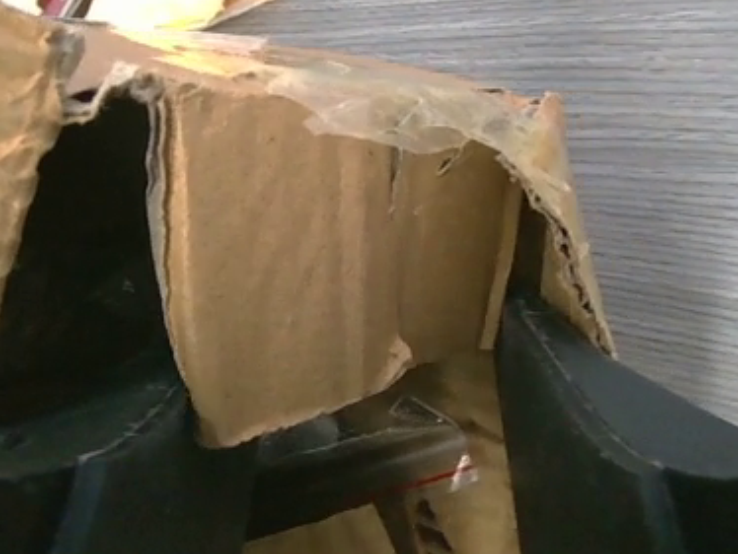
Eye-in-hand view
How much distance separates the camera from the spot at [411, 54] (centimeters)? around 26.1 cm
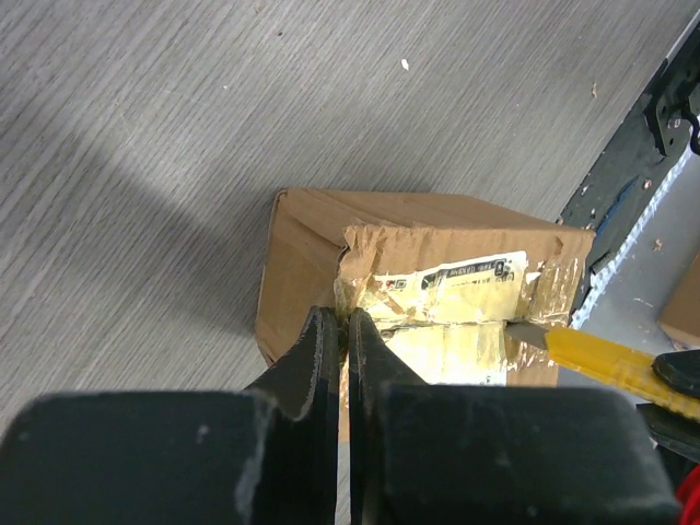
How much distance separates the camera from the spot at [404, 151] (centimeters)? around 23.8 cm
